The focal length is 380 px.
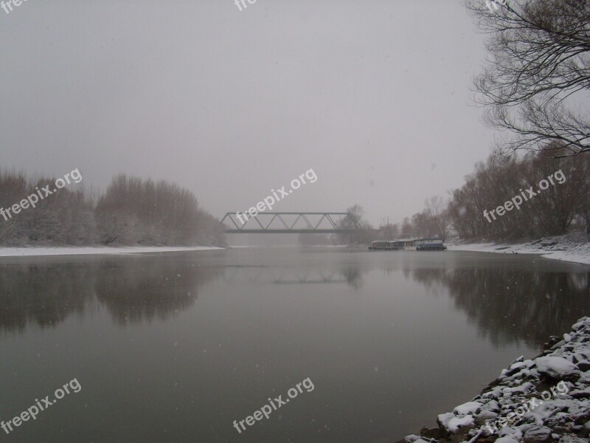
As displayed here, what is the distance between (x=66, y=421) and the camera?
4133 millimetres

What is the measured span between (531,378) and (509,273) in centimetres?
1674

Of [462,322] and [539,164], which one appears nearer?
[462,322]

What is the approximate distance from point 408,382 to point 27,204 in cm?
5353

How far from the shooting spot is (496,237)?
58.1 meters

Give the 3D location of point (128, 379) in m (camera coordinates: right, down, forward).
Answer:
(-2.23, 2.11, 5.15)

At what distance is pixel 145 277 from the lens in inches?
691

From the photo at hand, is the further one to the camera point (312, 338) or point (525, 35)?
point (525, 35)

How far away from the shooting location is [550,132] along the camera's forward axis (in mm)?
12742

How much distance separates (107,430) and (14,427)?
3.54ft

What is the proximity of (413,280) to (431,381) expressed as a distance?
1261 centimetres

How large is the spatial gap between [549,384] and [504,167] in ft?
181

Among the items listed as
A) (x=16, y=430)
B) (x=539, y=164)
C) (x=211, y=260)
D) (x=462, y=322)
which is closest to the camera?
(x=16, y=430)

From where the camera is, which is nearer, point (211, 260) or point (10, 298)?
point (10, 298)

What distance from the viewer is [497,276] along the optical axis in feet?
59.2

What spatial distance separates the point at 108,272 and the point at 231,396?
714 inches

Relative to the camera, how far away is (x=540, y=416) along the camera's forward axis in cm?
343

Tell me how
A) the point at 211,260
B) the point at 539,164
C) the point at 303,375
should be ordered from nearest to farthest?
1. the point at 303,375
2. the point at 211,260
3. the point at 539,164

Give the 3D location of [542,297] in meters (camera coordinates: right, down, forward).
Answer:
(7.35, 2.25, 11.41)

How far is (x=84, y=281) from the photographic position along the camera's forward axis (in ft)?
51.8

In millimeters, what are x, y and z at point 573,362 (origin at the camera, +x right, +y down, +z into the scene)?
(3359, 1704, 4633)

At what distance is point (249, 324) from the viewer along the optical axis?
27.2ft

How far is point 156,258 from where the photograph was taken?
1491 inches
